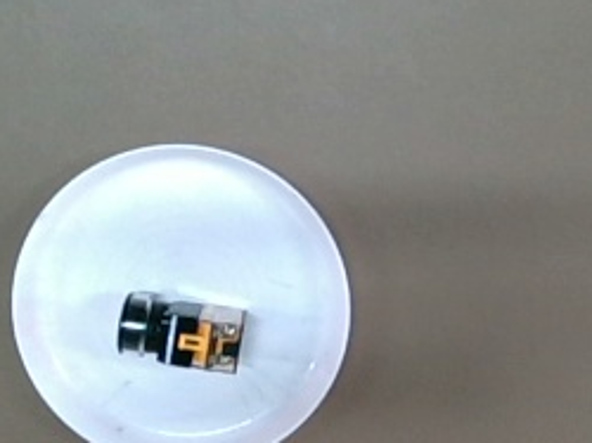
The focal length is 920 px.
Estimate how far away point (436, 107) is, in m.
0.509
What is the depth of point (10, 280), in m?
0.517
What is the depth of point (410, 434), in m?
0.552
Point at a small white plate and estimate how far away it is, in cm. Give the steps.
Pixel: (176, 221)
Edge pixels: (13, 306), (349, 306)
Span in the image = 349 − 13 = 336 px
True span ≈ 18.6 cm
Depth = focal length × true span ÷ span in the image = 920 × 18.6 ÷ 336 = 50.9 cm
